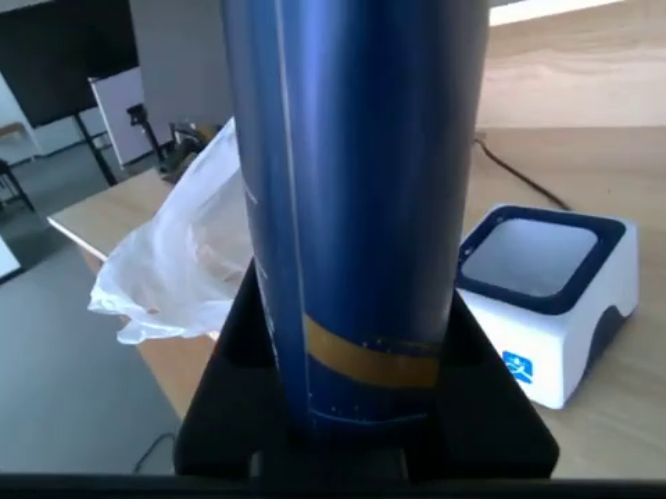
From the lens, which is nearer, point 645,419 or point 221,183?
point 645,419

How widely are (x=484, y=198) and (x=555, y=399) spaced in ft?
0.88

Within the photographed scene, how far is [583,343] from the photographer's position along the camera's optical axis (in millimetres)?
252

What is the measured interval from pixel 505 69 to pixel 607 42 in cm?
11.6

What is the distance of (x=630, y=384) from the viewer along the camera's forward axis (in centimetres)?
26.8

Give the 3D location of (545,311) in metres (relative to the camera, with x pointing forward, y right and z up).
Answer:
(0.234, 0.106, -0.031)

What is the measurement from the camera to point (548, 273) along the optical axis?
0.25 m

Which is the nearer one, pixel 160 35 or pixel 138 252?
pixel 138 252

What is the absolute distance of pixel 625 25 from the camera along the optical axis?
1.550ft

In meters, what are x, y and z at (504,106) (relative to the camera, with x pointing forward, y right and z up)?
(0.616, 0.227, 0.191)

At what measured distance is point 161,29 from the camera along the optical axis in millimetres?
729

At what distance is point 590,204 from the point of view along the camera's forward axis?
42.0 cm

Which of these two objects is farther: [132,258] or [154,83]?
[154,83]

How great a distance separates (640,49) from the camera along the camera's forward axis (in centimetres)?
47.6

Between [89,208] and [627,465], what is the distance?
877mm

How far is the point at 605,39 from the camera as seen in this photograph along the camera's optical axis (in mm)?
491

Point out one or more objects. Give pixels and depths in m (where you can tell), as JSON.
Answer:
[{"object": "tube", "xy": [348, 194]}, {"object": "scanner", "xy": [552, 300], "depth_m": 0.237}]

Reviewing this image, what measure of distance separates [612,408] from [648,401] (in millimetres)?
18
